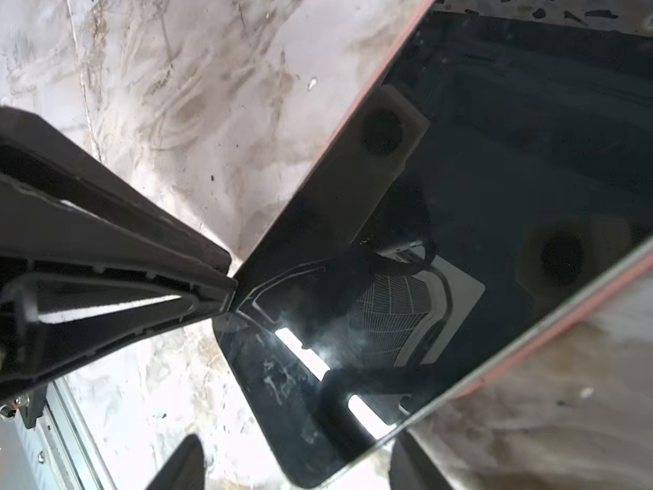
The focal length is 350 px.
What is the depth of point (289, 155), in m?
0.13
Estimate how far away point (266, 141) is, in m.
0.14
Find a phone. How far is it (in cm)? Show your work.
Pixel: (582, 108)
Edges: (399, 37), (593, 308)
Size in pixels = √((593 − 399)² + (308 − 37)²) = 333 px
Physical size ≈ 7.9 cm
Distance = focal length × physical size ÷ size in pixels = 350 × 7.9 ÷ 333 = 8.3 cm
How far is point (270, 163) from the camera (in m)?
0.14
